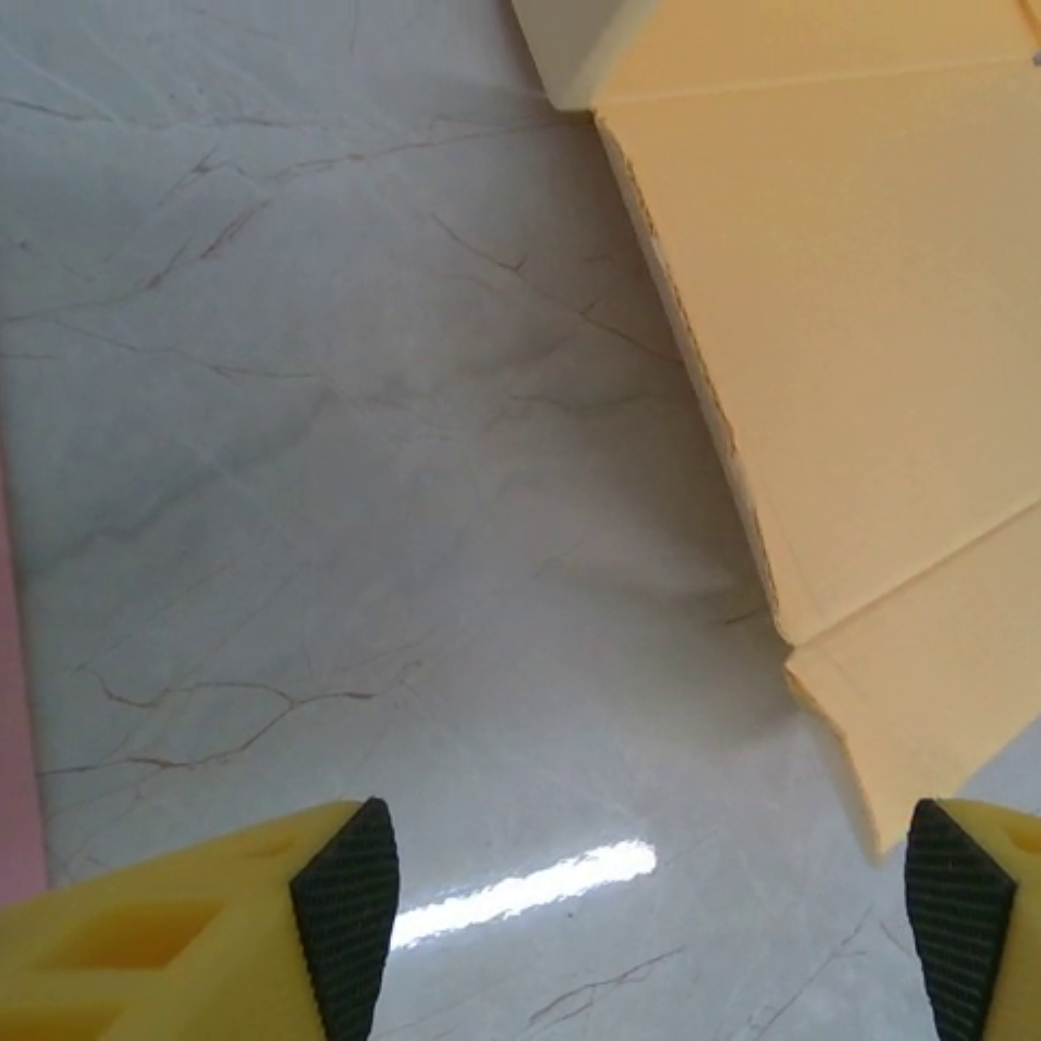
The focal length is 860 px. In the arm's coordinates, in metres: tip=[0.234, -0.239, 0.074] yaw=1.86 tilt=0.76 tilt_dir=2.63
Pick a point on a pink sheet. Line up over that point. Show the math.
Pink sheet: pixel (1, 823)
Spot straight below the gripper: (451, 752)
Gap right in the picture ≈ -0.060 m
Gap up in the picture ≈ -0.002 m
Picture right, in the arm's axes = (cos(yaw), sin(yaw)) = (cos(1.86), sin(1.86)) = (-0.285, 0.958)
Picture up, in the arm's axes = (-sin(yaw), cos(yaw)) = (-0.958, -0.285)
Move = gap right × picture right + gap up × picture up = -0.060 × (-0.285, 0.958) + (-0.002) × (-0.958, -0.285) = (0.019, -0.057) m
New position = tip + move = (0.234, -0.239) + (0.019, -0.057) = (0.253, -0.296) m
Distance to move = √(0.019² + (-0.057)²) = 0.060 m
Already lined up (within 0.02 m)? 0.060 ≥ 0.02, so no
